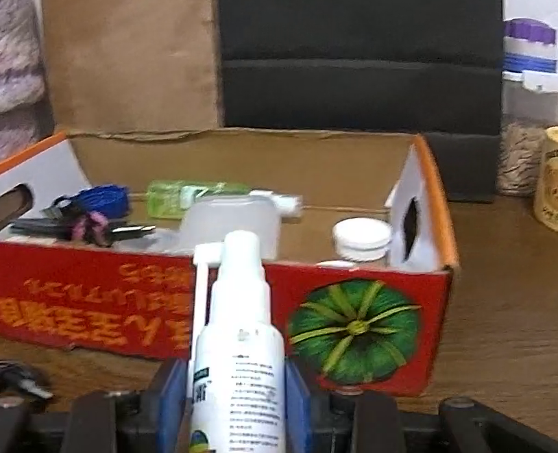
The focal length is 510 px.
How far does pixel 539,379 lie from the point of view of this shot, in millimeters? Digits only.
236
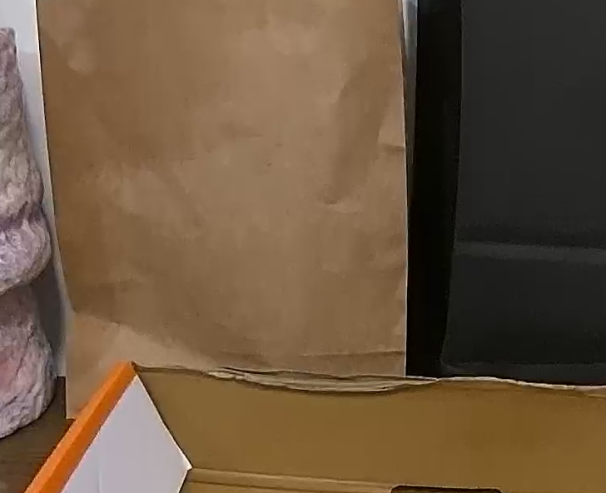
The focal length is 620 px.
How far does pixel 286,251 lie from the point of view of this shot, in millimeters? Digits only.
329
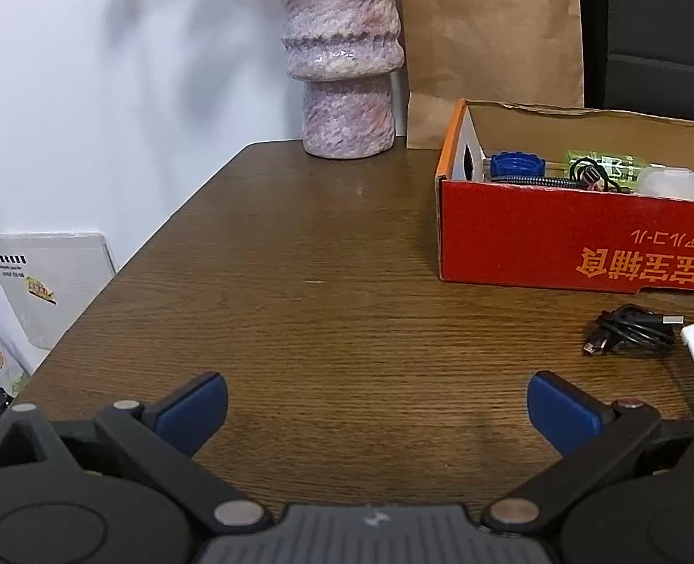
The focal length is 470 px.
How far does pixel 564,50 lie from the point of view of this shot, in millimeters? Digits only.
430
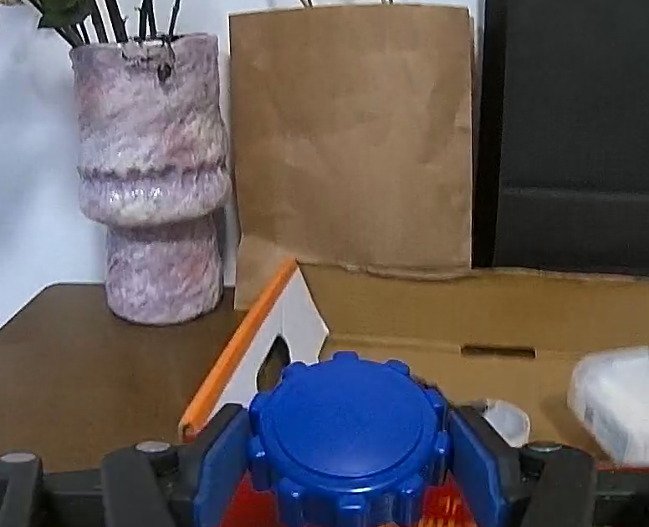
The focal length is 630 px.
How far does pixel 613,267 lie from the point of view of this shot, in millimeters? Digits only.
471
